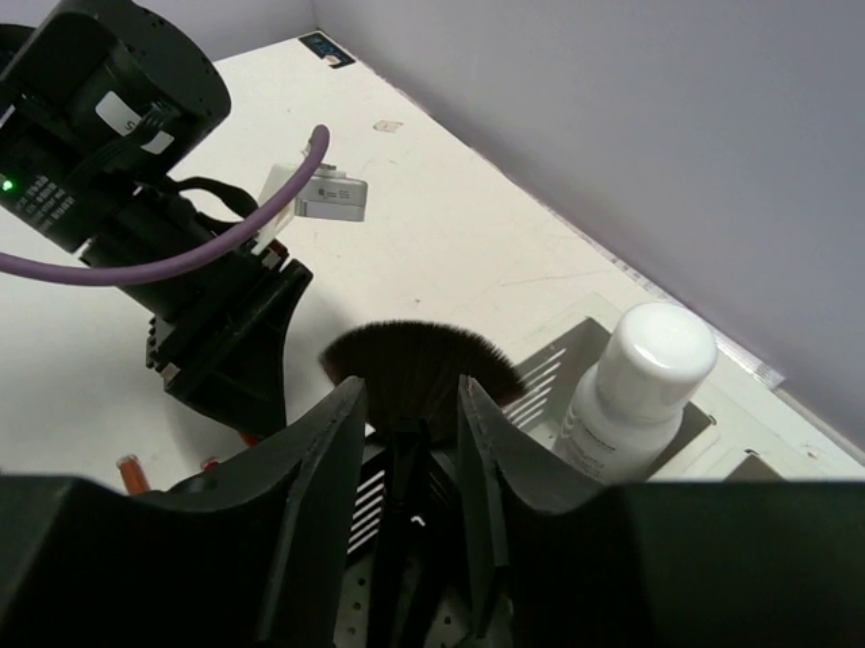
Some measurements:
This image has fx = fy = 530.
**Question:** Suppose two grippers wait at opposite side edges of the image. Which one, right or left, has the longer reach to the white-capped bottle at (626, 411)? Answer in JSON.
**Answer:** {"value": "left"}

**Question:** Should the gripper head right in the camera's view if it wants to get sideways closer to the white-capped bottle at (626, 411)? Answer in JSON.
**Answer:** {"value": "yes"}

